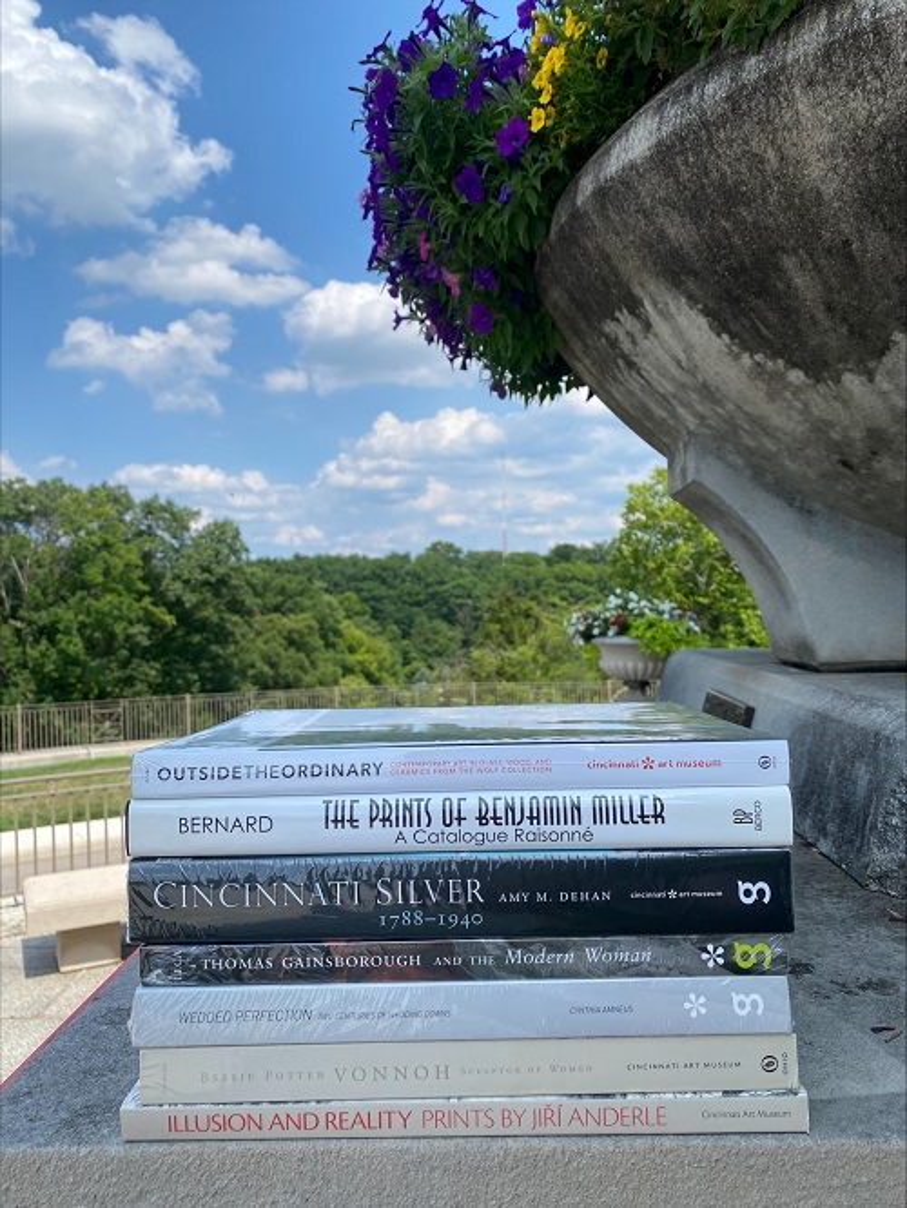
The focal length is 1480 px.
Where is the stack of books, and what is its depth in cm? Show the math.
Location: (465, 925)
Edges: (133, 931), (791, 920)
Span in pixels = √((791 - 133)² + (931 - 920)²) = 658 px
Actual span ≈ 29.5 cm
Distance = focal length · actual span / span in pixels = 1480 · 29.5 / 658 = 66.4 cm
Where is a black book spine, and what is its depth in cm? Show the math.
Location: (456, 898)
Edges: (129, 904), (788, 887)
Span in pixels = √((788 - 129)² + (904 - 887)²) = 659 px
Actual span ≈ 29.5 cm
Distance = focal length · actual span / span in pixels = 1480 · 29.5 / 659 = 66.3 cm
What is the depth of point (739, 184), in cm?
92.6
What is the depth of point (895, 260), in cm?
90.3
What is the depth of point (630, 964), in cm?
66.1
